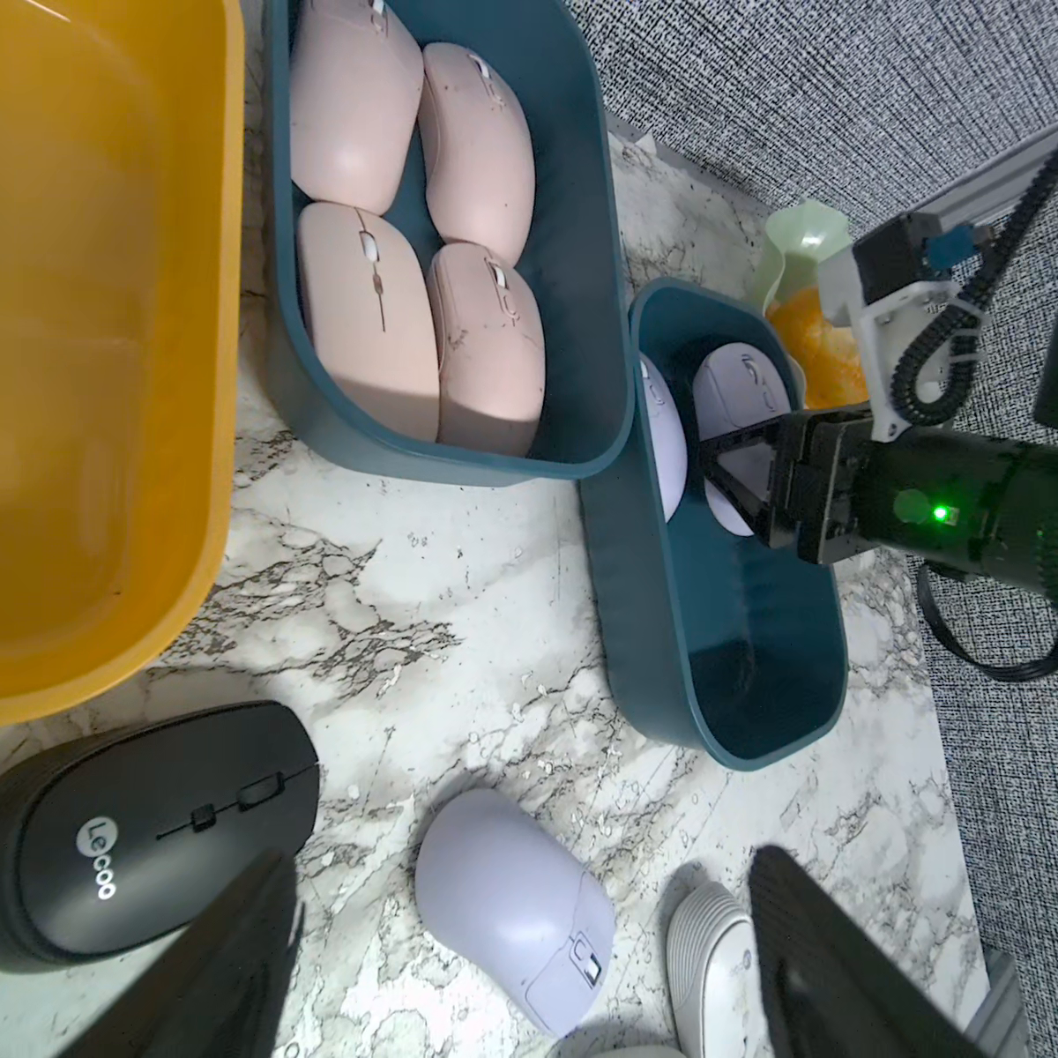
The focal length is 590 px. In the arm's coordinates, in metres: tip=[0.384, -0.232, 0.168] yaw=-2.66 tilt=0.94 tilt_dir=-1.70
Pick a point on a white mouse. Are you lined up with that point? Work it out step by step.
White mouse: at (713, 960)
Where the gripper would land if lowered straight down: (267, 785)
Offset right in the image ≈ 0.225 m
Offset up in the image ≈ -0.094 m
Image right, in the arm's axes = (cos(yaw), sin(yaw)) = (cos(-2.66), sin(-2.66)) = (-0.886, -0.463)
Image up, in the arm's axes = (-sin(yaw), cos(yaw)) = (0.463, -0.886)
Move = offset right × image right + offset up × image up = 0.225 × (-0.886, -0.463) + (-0.094) × (0.463, -0.886) = (-0.243, -0.021) m
New position = tip + move = (0.384, -0.232) + (-0.243, -0.021) = (0.141, -0.253) m
Distance to move = √((-0.243)² + (-0.021)²) = 0.244 m
Lined up (within 0.02 m)? 0.244 ≥ 0.02, so no
